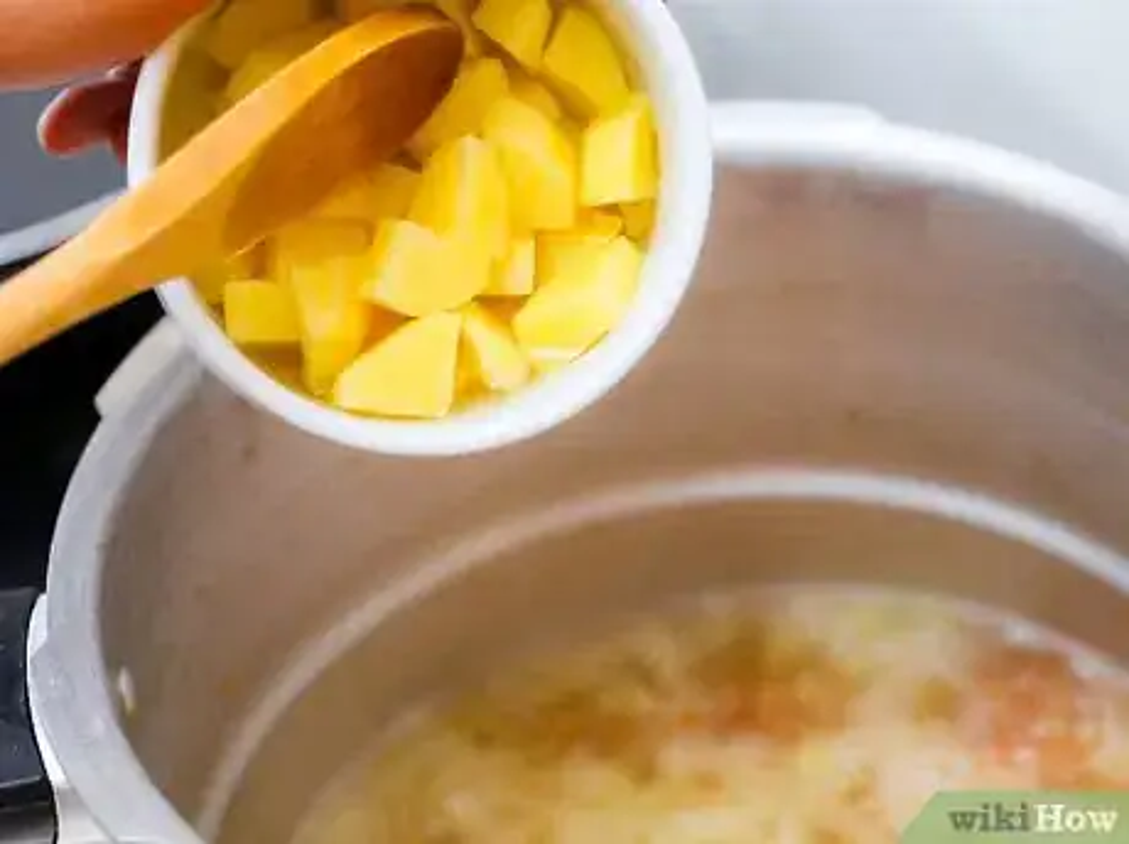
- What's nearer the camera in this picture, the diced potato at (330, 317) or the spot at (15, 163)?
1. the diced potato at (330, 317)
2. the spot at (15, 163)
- 1. the diced potato at (330, 317)
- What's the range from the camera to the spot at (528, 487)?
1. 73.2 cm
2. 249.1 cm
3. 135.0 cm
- 1. 73.2 cm
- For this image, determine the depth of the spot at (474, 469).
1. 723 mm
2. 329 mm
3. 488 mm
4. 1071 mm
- 1. 723 mm
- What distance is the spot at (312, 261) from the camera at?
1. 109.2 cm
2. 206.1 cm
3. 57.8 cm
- 3. 57.8 cm
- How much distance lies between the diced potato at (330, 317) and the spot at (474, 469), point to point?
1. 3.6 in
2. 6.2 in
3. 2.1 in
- 2. 6.2 in
